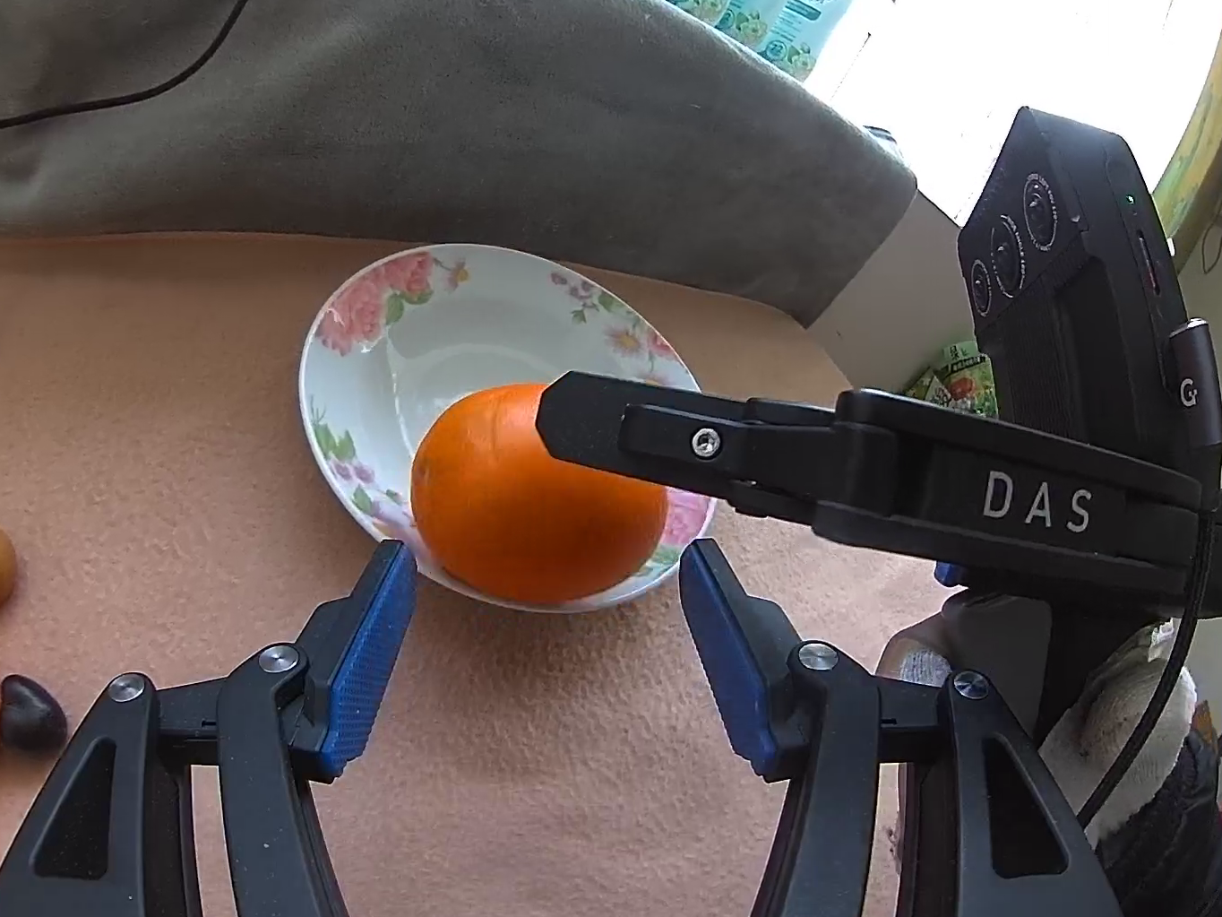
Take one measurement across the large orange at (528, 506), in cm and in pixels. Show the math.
Physical span: about 6.1 cm
Endpoints: (433, 426), (617, 582)
Apparent span = sqrt((617 - 433)^2 + (582 - 426)^2) = 241 px
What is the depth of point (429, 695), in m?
0.15
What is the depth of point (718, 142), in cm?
30.0
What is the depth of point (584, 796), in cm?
14.2
